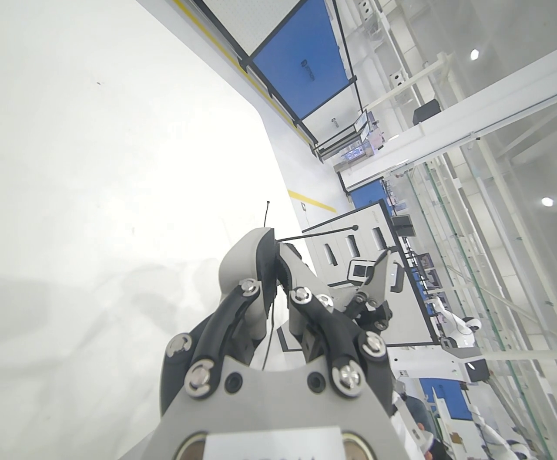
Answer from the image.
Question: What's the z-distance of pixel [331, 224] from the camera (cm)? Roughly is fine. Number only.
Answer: 104

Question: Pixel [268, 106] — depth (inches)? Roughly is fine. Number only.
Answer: 90

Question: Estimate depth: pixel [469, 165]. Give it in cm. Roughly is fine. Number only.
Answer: 347

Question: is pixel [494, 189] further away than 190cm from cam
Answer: Yes.

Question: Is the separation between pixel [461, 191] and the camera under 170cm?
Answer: No.

